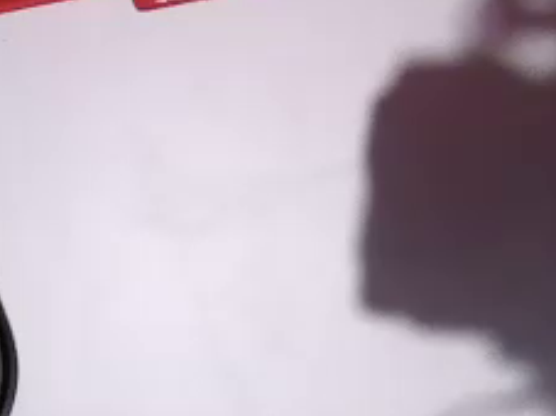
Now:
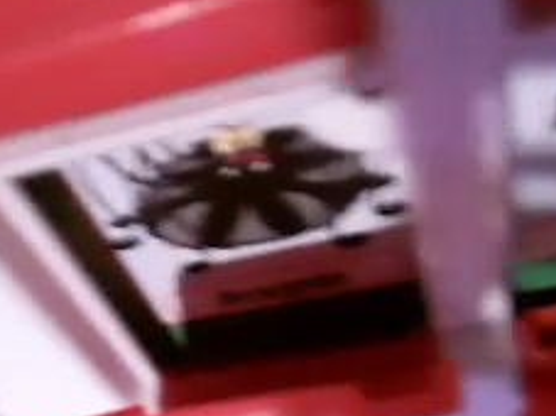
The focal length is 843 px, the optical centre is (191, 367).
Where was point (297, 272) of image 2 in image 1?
out of view
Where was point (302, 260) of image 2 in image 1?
out of view
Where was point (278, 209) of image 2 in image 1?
out of view
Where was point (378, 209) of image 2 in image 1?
out of view
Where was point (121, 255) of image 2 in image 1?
out of view
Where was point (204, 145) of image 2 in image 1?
out of view
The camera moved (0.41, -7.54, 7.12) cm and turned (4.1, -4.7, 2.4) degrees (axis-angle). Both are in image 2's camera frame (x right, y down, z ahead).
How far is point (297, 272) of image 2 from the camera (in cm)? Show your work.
In image 1: out of view, so can't triangulate
Depth ~ 7.3 cm
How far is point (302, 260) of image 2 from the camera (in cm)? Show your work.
In image 1: out of view, so can't triangulate
Depth ~ 7.1 cm
